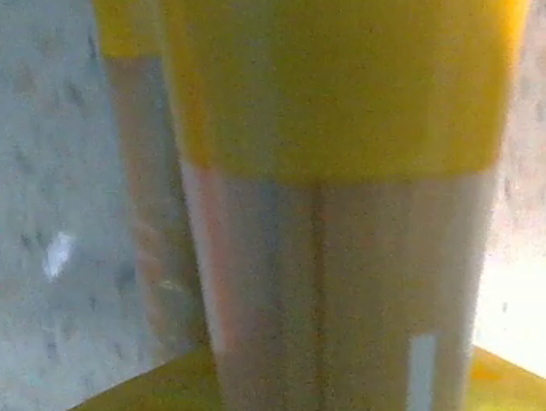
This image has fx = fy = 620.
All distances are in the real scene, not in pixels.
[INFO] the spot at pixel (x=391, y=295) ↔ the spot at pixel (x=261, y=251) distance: 0.01 meters.
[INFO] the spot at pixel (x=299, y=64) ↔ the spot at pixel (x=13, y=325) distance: 0.09 meters.
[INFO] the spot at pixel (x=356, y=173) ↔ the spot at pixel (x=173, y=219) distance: 0.06 meters.
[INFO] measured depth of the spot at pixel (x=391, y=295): 0.05 meters.
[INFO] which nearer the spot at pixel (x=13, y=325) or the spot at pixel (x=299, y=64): The spot at pixel (x=299, y=64).
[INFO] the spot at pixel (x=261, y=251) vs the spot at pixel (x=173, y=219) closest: The spot at pixel (x=261, y=251).
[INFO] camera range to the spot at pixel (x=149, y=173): 0.10 meters.
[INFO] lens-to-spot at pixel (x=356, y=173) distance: 0.05 meters.
